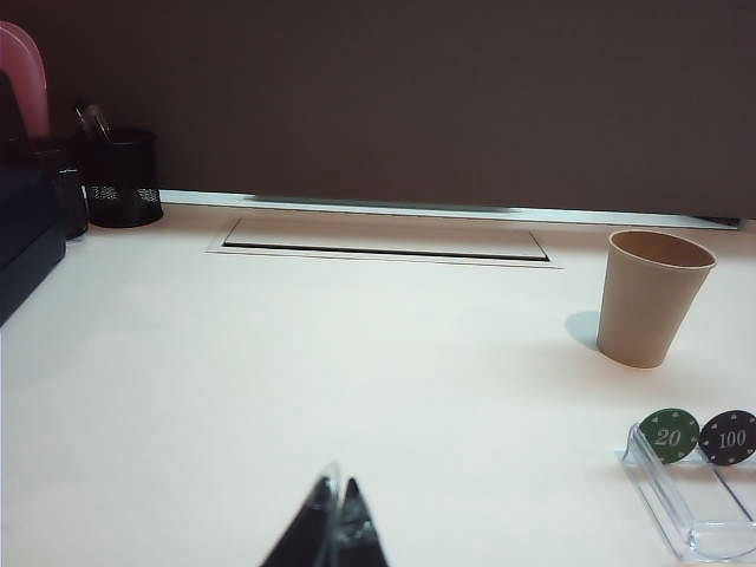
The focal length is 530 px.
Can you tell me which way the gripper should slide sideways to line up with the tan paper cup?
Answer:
right
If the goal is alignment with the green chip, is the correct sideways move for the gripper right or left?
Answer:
right
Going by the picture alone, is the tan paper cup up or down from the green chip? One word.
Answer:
up
